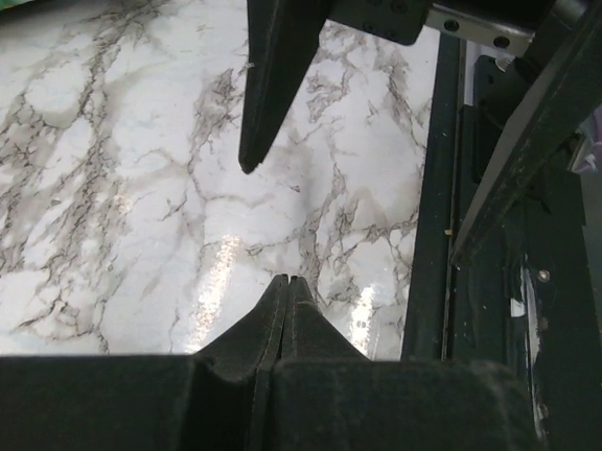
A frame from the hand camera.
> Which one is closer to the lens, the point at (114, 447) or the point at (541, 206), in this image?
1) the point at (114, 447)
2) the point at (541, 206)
1) the point at (114, 447)
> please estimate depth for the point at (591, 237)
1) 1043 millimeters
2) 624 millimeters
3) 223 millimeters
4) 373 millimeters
4) 373 millimeters
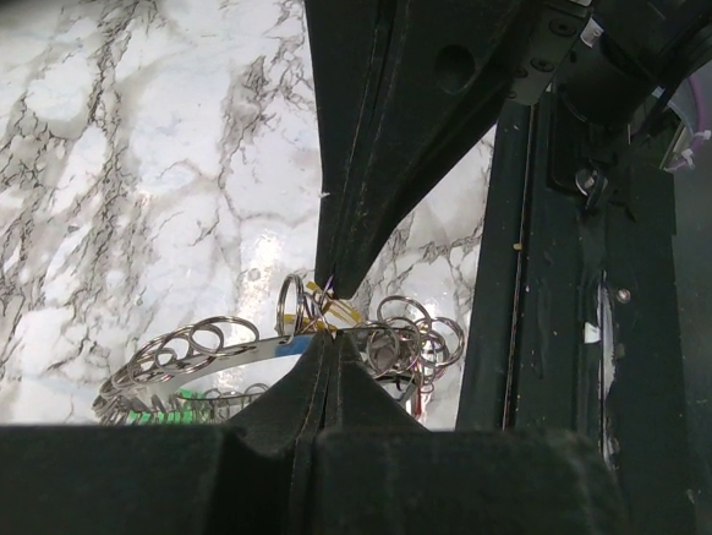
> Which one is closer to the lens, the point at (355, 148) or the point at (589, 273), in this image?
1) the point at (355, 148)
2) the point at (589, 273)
1) the point at (355, 148)
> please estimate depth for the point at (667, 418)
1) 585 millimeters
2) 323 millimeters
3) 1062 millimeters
2) 323 millimeters
